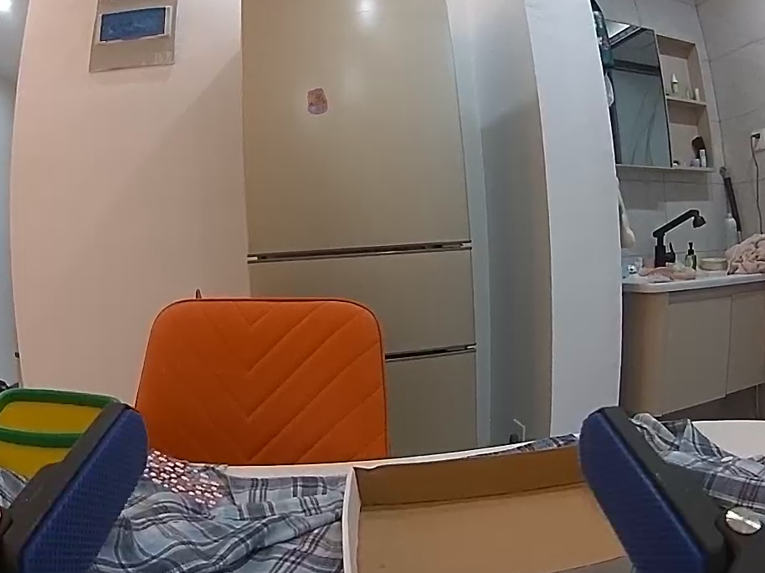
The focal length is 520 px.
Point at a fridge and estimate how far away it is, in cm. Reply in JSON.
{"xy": [350, 102], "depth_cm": 116.7}
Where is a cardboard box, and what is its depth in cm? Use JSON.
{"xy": [438, 536], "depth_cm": 36.4}
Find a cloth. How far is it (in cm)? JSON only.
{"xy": [763, 253], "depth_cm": 142.2}
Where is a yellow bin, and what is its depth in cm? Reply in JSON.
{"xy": [48, 419], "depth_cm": 43.9}
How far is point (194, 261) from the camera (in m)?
1.61
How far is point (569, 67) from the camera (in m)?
1.32
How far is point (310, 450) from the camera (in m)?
0.59
